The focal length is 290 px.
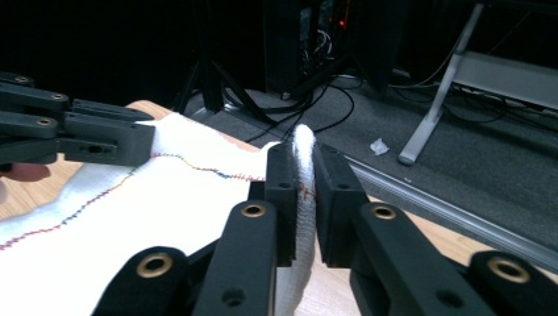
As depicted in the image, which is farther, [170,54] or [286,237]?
[170,54]

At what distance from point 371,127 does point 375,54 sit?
1.254 ft

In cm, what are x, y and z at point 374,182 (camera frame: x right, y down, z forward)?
(40.3, 10.4, 120.3)

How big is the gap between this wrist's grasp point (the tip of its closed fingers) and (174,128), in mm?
82

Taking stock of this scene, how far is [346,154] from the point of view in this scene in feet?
4.39

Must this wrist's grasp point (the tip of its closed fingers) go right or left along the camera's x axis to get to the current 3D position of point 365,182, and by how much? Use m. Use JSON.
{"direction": "right", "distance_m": 0.357}

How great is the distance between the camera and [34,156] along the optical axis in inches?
4.72

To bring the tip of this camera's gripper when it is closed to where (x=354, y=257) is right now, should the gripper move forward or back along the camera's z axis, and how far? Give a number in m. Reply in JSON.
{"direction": "back", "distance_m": 0.038}

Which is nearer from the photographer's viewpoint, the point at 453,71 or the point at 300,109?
the point at 453,71

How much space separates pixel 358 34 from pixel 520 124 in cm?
98.9

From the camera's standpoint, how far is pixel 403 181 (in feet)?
3.90

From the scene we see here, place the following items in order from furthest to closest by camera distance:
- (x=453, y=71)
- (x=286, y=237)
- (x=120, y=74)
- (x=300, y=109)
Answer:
(x=300, y=109) > (x=453, y=71) > (x=120, y=74) > (x=286, y=237)

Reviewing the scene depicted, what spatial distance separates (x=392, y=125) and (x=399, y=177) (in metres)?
0.37

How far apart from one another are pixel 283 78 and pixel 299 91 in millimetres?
115

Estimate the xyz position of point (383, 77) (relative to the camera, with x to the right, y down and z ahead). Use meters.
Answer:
(0.522, -0.401, 1.418)

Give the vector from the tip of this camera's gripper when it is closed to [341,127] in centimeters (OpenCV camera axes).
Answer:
(32.1, -16.7, 138.6)

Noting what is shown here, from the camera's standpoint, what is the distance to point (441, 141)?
1392 mm

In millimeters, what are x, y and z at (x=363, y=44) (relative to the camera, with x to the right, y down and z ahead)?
(494, -657, 1649)

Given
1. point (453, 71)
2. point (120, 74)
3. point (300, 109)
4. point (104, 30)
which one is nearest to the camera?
point (104, 30)

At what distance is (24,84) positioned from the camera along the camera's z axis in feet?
0.50

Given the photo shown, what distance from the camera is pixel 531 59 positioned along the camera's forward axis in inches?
52.81

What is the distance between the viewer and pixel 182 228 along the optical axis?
129 millimetres

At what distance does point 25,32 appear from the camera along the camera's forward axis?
865 mm

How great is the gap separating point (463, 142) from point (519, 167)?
237 millimetres

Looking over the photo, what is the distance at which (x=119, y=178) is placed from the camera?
0.536ft

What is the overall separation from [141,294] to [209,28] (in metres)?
1.44

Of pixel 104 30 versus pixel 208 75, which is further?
pixel 208 75
